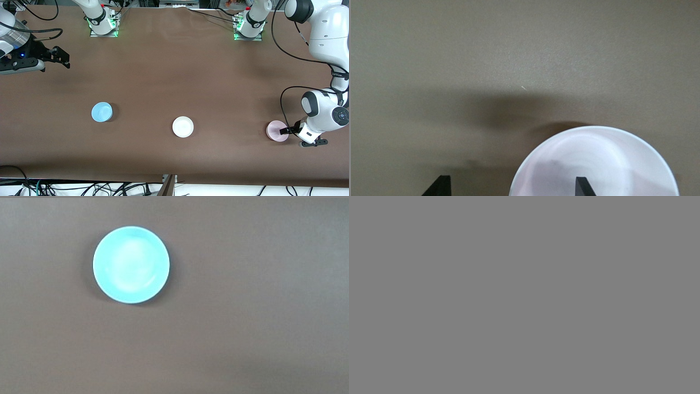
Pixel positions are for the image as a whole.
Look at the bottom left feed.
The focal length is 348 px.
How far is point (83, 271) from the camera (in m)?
0.589
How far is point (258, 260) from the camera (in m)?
0.583
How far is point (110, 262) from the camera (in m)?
0.576
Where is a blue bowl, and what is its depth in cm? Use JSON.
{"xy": [132, 265], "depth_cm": 58.3}
